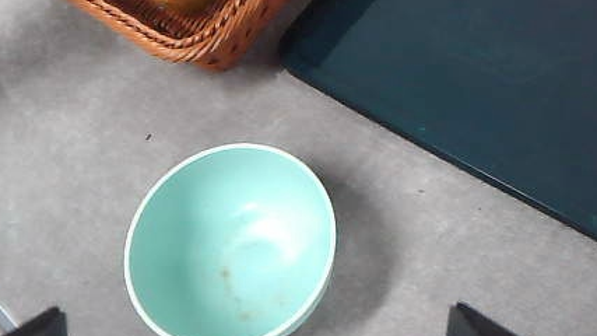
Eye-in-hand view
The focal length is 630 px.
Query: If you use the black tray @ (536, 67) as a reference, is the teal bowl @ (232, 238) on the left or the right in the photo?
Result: left
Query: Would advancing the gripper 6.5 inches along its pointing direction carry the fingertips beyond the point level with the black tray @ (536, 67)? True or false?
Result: false
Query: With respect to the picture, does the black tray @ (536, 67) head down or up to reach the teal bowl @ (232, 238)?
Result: down
